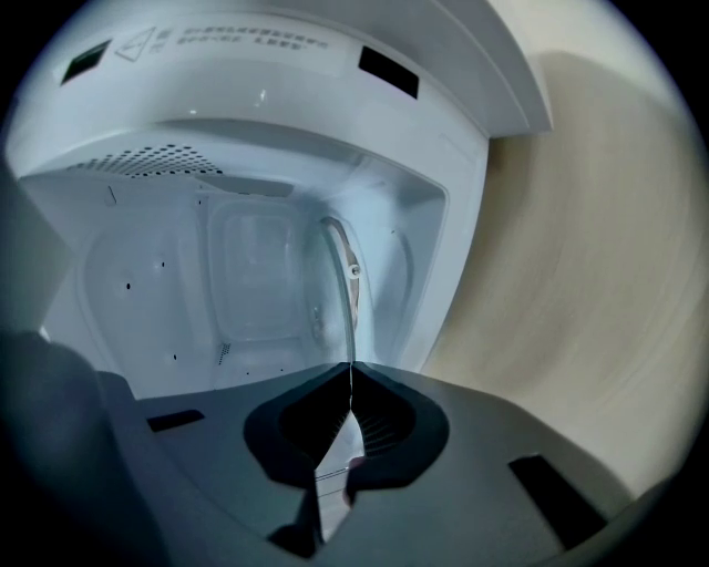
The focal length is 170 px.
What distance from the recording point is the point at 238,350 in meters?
0.288

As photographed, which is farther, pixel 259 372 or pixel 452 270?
pixel 259 372

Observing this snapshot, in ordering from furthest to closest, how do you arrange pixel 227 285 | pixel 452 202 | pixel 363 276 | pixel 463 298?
pixel 227 285
pixel 363 276
pixel 463 298
pixel 452 202

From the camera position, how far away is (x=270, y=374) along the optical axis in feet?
0.913

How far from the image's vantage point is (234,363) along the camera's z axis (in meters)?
0.262

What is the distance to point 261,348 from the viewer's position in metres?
0.312

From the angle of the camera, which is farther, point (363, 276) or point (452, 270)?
point (363, 276)

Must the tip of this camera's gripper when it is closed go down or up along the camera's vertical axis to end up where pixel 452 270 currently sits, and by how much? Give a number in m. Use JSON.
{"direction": "up", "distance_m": 0.059}

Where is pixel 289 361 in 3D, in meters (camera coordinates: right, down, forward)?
(-0.130, 0.164, 0.314)

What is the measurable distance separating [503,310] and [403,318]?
63mm

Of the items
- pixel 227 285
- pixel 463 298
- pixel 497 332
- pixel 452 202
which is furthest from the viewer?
pixel 227 285

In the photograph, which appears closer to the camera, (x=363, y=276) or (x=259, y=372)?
(x=363, y=276)

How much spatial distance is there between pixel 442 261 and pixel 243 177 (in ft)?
0.414

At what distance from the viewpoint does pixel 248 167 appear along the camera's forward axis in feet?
0.225

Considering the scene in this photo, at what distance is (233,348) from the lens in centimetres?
28.5

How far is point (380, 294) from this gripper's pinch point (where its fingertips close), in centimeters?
5.3

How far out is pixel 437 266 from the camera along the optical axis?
75 millimetres

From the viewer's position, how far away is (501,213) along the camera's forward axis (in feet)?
0.260

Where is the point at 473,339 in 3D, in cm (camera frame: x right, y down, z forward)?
(8.2, 3.9, 9.6)

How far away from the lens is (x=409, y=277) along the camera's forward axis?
89 millimetres

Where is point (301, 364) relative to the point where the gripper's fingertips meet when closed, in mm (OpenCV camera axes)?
(-95, 113, 201)

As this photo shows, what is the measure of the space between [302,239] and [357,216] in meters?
0.156

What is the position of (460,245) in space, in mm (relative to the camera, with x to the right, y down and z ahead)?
(53, -18, 74)

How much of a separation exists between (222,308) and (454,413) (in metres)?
0.362

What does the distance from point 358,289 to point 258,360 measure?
0.285 metres

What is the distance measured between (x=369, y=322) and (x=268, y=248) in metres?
0.236

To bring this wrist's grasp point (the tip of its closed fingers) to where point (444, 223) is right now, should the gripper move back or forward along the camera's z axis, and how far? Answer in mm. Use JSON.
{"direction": "back", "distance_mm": 41}
